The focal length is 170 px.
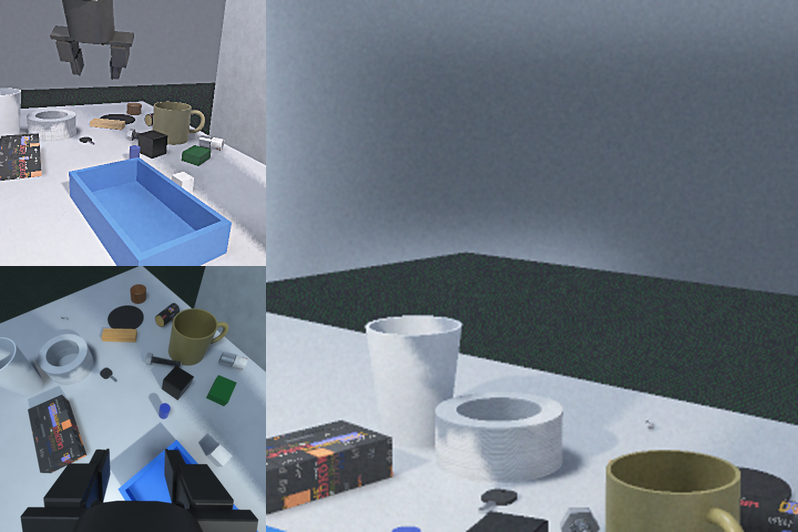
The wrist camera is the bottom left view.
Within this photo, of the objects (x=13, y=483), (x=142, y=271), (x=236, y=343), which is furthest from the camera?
(x=236, y=343)

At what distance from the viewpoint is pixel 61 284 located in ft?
5.813

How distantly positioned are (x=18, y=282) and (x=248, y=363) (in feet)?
8.077

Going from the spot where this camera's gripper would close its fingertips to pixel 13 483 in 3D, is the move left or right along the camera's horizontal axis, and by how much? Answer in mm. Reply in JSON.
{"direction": "left", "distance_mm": 225}

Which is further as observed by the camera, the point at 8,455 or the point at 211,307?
the point at 211,307

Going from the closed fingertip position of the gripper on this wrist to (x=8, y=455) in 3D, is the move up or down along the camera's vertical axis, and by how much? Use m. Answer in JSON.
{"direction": "down", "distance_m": 0.062}

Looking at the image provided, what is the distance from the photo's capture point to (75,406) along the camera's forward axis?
363 millimetres

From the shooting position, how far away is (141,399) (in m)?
0.358

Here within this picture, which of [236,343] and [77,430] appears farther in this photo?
[236,343]

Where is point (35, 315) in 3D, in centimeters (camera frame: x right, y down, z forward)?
(-30.1, -25.6, 50.7)

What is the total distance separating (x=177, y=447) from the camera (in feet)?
0.890

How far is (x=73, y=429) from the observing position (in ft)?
1.004

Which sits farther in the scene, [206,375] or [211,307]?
[211,307]

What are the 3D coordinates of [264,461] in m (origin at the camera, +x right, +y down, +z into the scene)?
(0.230, 0.109, 0.288)

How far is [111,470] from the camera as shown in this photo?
0.990ft

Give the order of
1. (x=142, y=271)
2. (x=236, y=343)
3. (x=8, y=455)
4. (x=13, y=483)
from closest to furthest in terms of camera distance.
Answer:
(x=13, y=483) < (x=8, y=455) < (x=142, y=271) < (x=236, y=343)

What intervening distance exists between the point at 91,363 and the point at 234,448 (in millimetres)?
347

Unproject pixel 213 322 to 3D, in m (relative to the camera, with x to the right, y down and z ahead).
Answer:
(0.165, -0.156, 0.338)

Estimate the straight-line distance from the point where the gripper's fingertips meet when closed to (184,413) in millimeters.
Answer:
230

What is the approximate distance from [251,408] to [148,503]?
13.90 inches

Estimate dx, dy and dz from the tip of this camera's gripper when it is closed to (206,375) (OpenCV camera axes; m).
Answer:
(0.162, -0.102, 0.239)

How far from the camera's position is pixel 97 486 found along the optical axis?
0.325ft

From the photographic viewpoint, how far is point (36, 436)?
303 mm

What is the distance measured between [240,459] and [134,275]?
0.614 metres

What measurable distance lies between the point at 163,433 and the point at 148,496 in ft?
0.366

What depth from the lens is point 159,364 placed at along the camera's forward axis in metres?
0.393

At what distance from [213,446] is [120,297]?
19.36 inches
